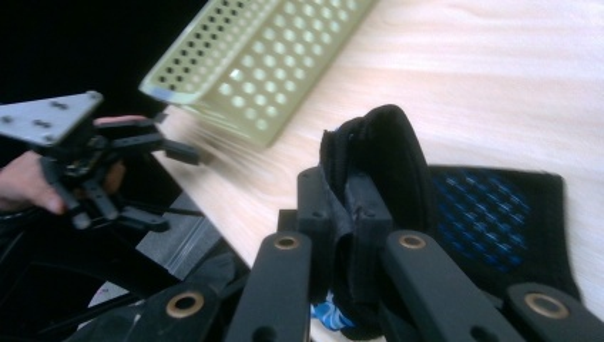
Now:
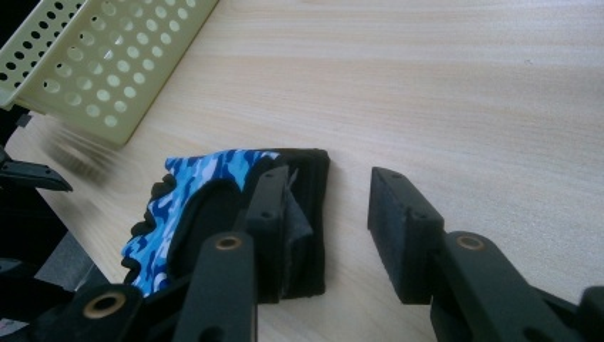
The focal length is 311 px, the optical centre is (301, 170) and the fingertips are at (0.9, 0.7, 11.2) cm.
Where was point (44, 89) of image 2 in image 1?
[220, 91]
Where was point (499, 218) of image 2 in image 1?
out of view
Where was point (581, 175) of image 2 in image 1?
out of view
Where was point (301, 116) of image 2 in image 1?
[493, 136]
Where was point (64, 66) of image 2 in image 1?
[237, 71]
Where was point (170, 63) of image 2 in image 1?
[315, 72]
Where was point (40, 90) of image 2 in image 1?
[216, 92]
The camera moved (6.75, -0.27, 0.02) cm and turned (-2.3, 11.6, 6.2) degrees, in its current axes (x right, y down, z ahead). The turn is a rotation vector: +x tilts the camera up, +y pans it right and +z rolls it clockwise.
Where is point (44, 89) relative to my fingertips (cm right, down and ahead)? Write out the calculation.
In image 1: (220, 91)
Lens distortion: small
Without the rotation = (220, 91) rotated by (2.3, -11.6, -6.2) degrees = (137, 84)
Shift in x = 137 - 44 = 93 px
Pixels from centre = 137 - 301 = -164 px
Depth = (focal length * move right - pixels from centre * move ahead) / shift = (311 * 6.75 - (-164) * 0.02) / 93 = (2099.25 - (-3.28)) / 93 = 2102.53 / 93 = 22.6 cm
Right of the camera ≈ -18.9 cm
Down from the camera ≈ -6.0 cm
Offset = (right, down, depth) - fingertips = (-18.9, -6.0, 22.6) - (0.9, 0.7, 11.2) = (-19.8, -6.7, 11.4) cm
If I closed now, would that point be between the fingertips? no
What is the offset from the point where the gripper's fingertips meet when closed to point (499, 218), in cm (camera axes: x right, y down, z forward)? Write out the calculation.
In image 1: out of view, so can't triangulate
Depth by eye ≈ 11.4 cm
Right of the camera = (x - centre x) * depth / focal length = (499 - 301) * 11.4 / 311 = 7.3 cm
Down from the camera = (y - centre y) * depth / focal length = (218 - 170) * 11.4 / 311 = 1.8 cm
Offset = (right, down, depth) - fingertips = (7.3, 1.8, 11.4) - (0.9, 0.7, 11.2) = (6.4, 1.1, 0.2) cm
If I closed now, would that point be between the fingertips? no
